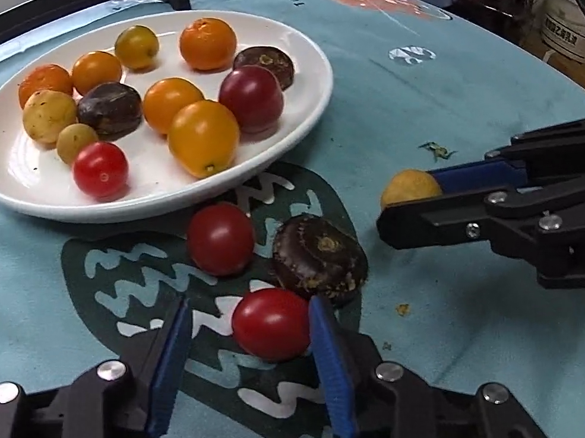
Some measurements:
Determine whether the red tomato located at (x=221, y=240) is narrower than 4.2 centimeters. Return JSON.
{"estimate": true}
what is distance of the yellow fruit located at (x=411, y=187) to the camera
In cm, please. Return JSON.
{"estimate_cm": 13}
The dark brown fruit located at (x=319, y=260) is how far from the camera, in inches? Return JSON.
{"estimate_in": 6}
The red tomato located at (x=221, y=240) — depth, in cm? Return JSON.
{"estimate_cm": 15}
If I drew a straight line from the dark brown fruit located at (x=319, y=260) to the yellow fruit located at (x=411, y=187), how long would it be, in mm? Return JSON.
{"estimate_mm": 47}
